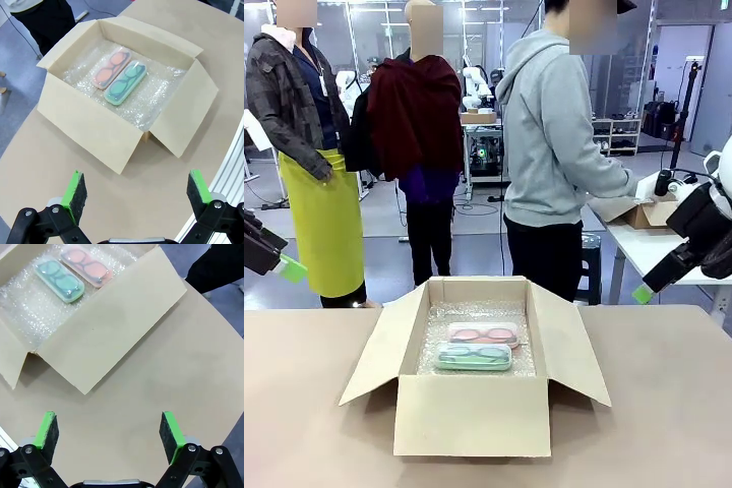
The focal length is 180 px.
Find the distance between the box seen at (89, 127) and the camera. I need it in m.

0.464

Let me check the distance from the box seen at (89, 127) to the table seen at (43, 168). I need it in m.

0.207

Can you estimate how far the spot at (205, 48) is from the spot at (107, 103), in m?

0.407

